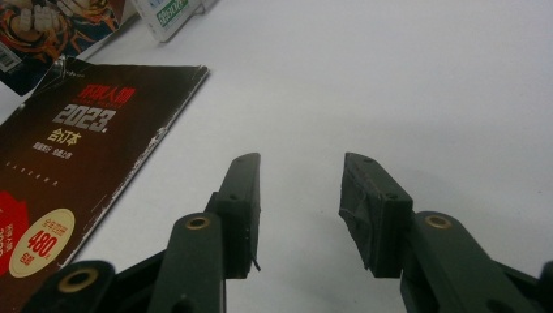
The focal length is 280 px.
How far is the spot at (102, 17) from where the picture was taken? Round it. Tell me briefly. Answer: Approximately 13in.
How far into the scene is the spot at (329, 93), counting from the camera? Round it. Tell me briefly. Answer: 7in from the camera.
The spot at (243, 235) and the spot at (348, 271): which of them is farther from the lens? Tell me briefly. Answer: Probably the spot at (348, 271).
